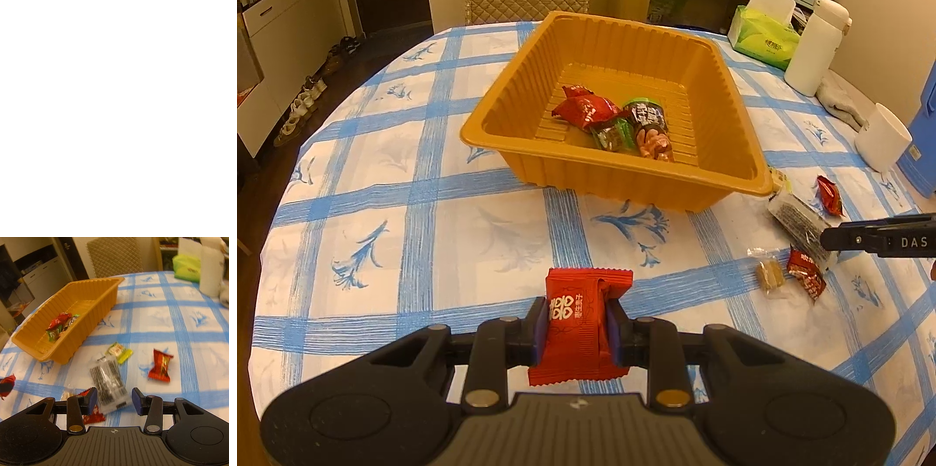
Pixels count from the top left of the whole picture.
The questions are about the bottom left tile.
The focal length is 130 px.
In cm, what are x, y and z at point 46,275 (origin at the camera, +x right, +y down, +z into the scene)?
(-132.3, -151.0, 201.6)

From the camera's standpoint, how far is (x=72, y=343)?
23.7 centimetres

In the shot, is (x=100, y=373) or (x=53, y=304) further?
(x=53, y=304)

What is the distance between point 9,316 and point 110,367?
2.426m

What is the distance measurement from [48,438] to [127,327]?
0.249 meters

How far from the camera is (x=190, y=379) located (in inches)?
6.65

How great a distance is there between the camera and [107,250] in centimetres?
84.2

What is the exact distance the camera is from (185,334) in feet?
0.724

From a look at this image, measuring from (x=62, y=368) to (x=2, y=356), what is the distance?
0.354 metres

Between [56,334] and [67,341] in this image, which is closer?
[67,341]

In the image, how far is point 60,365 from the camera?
252 mm

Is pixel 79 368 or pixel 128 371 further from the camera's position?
pixel 79 368

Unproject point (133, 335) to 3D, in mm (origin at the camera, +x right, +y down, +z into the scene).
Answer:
(36, -30, 251)

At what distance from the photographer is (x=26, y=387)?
0.794 feet

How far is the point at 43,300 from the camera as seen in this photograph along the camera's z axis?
2.093 metres

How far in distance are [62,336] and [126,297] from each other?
23.2cm

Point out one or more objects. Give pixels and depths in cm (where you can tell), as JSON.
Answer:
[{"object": "red-gold packet", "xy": [161, 367], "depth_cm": 17.8}, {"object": "red packet", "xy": [93, 417]}, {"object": "yellow-green packet", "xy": [118, 351], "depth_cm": 22.1}]

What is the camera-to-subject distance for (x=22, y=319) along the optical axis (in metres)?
1.773
